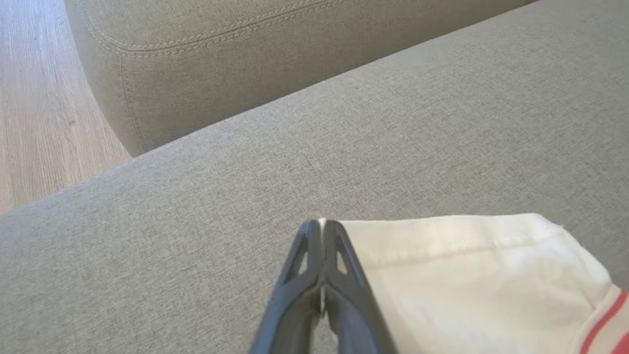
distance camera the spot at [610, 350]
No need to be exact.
5 in.

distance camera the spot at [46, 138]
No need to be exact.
26 in.

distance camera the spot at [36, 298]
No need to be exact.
7 in.

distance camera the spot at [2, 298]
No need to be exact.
7 in.

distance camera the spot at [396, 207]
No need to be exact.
7 in.

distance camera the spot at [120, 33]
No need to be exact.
12 in.

